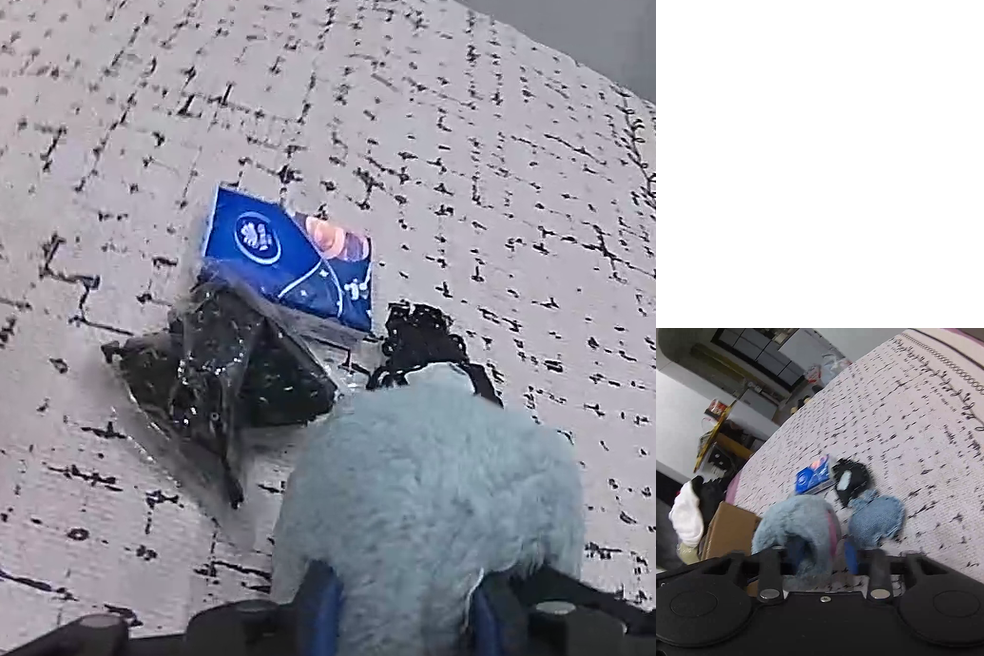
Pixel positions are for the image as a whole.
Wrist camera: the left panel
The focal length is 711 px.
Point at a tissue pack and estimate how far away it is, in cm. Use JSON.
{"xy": [287, 263], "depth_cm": 26.3}
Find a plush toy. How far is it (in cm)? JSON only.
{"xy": [430, 495], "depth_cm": 13.9}
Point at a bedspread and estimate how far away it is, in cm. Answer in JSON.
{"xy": [417, 88], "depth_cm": 41.7}
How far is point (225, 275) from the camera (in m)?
0.239
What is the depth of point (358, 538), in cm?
13.6
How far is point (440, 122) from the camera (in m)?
0.407
